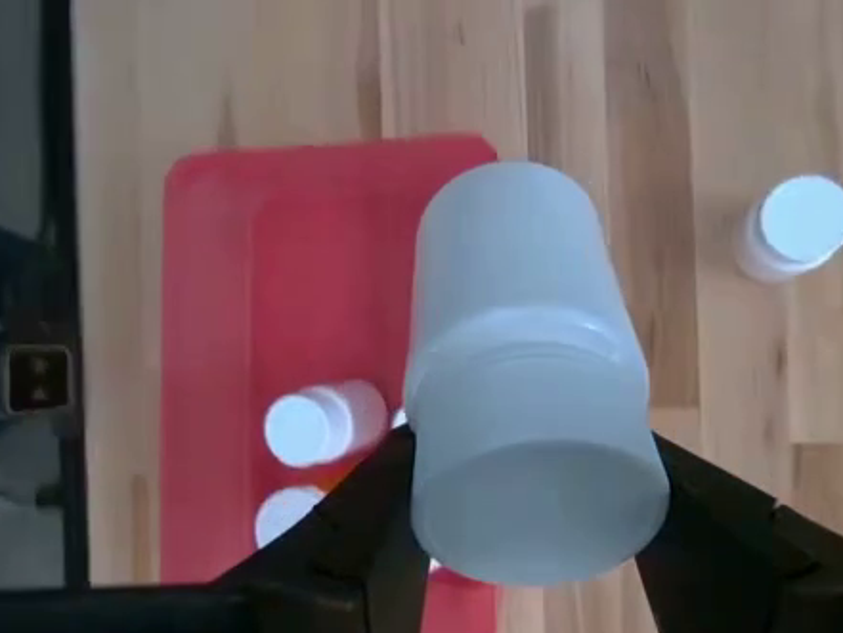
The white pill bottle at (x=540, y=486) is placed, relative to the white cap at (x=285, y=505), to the right in this shot.
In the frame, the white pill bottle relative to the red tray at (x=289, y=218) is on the right.
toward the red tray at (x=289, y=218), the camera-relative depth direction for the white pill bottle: farther
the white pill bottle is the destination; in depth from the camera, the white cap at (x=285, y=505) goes closer
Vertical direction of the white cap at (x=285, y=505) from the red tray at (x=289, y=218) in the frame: down
